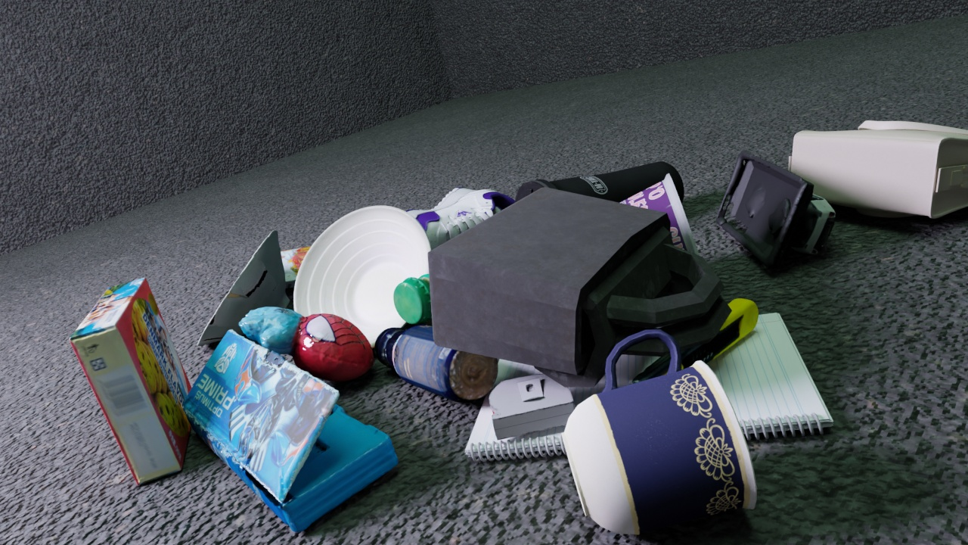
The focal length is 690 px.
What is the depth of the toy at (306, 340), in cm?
67.7
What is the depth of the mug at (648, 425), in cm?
40.4
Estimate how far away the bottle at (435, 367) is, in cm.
62.0
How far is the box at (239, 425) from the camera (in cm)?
57.1
